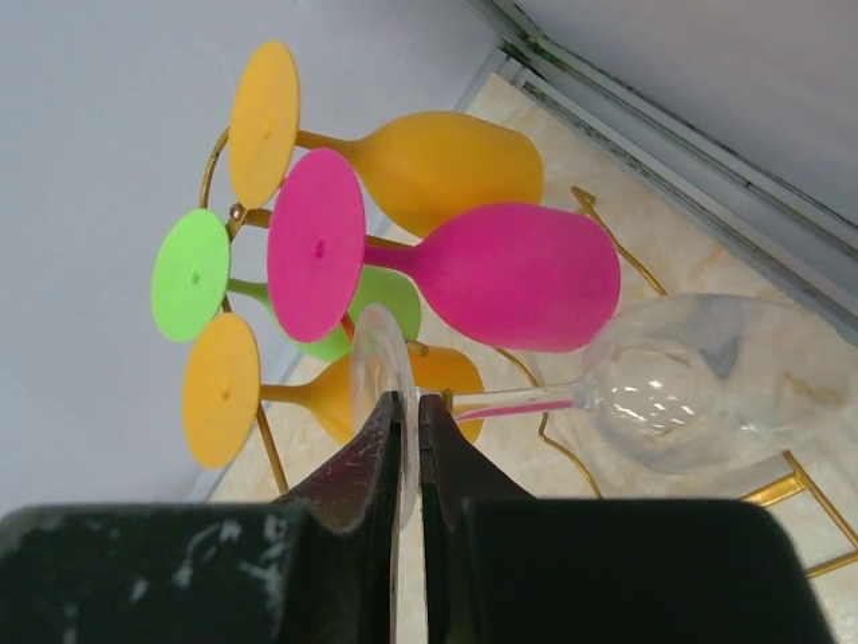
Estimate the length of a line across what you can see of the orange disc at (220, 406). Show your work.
Physical size ≈ 7.4 cm
Edges: (215, 468), (229, 313)
Size in pixels = √((229 - 215)² + (468 - 313)²) = 156 px
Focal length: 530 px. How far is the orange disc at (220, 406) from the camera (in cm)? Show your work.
Distance from the camera = focal length × physical size / size in pixels = 530 × 7.4 / 156 = 25.1 cm
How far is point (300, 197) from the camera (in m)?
0.212
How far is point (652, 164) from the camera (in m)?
0.480
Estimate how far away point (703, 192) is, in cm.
45.3
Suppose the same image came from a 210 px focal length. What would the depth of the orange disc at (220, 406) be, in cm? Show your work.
Distance from the camera = focal length × physical size / size in pixels = 210 × 7.4 / 156 = 10.0 cm
